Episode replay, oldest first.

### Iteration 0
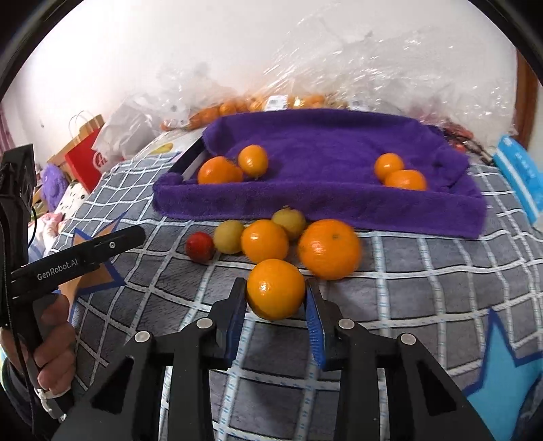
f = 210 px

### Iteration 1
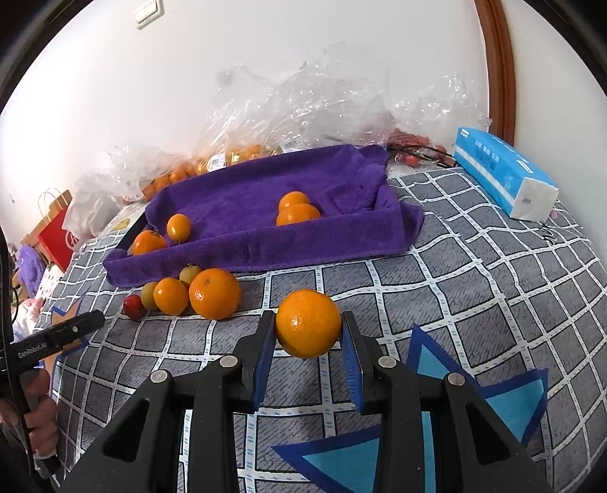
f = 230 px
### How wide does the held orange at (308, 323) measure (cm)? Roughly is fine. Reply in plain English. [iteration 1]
Looks like 3 centimeters.

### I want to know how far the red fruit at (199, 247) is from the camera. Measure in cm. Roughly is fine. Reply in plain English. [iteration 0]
15 centimeters.

